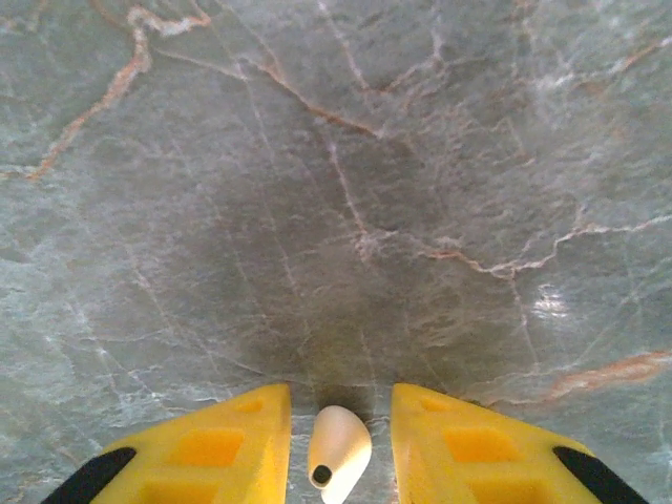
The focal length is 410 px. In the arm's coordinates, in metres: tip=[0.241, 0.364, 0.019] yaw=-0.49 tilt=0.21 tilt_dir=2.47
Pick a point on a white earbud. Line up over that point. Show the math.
White earbud: at (338, 446)
Going straight down, the gripper lands at: (341, 402)
Gap right in the image ≈ 0.001 m
Gap up in the image ≈ -0.004 m
Image right, in the arm's axes = (cos(yaw), sin(yaw)) = (cos(-0.49), sin(-0.49)) = (0.882, -0.471)
Image up, in the arm's axes = (-sin(yaw), cos(yaw)) = (0.471, 0.882)
Move = gap right × image right + gap up × image up = 0.001 × (0.882, -0.471) + (-0.004) × (0.471, 0.882) = (-0.001, -0.004) m
New position = tip + move = (0.241, 0.364) + (-0.001, -0.004) = (0.240, 0.360) m
Length of the move = √((-0.001)² + (-0.004)²) = 0.004 m
Lined up before the move (within 0.02 m)? 0.004 < 0.02, so yes
